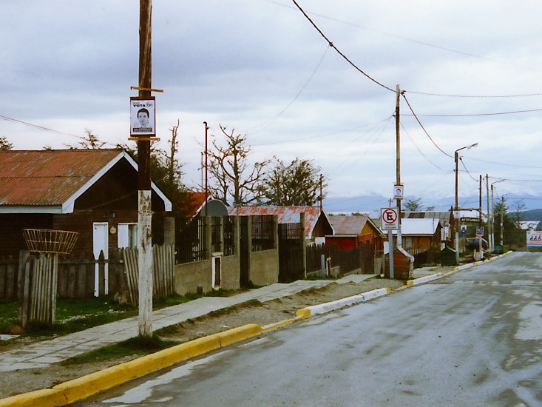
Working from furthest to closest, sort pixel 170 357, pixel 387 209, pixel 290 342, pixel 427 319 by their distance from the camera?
1. pixel 387 209
2. pixel 427 319
3. pixel 290 342
4. pixel 170 357

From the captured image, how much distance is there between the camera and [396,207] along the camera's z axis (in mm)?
27040

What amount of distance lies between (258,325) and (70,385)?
5529mm

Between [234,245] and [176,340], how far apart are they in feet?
35.0

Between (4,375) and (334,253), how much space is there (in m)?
27.6

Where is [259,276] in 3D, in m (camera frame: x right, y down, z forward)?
(-0.38, 2.51, 22.82)

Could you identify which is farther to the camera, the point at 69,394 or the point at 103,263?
the point at 103,263

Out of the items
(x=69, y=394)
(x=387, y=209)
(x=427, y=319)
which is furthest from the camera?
(x=387, y=209)

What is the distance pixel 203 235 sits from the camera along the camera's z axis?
62.1 feet

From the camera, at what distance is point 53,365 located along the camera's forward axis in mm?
8178

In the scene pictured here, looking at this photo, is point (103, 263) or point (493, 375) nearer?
point (493, 375)

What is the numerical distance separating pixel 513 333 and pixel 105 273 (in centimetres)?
916

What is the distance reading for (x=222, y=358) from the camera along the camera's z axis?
9436 mm

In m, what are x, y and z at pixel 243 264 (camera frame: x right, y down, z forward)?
(-0.89, 1.98, 21.47)

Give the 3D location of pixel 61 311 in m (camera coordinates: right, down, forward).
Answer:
(-4.33, 2.24, 13.56)

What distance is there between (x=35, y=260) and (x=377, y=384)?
611cm

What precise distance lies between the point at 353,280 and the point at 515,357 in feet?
51.2

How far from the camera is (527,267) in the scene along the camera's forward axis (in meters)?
43.5

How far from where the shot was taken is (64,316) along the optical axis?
42.2ft

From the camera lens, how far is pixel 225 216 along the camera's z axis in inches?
819

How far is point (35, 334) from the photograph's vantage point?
414 inches

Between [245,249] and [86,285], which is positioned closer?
[86,285]

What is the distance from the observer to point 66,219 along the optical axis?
703 inches
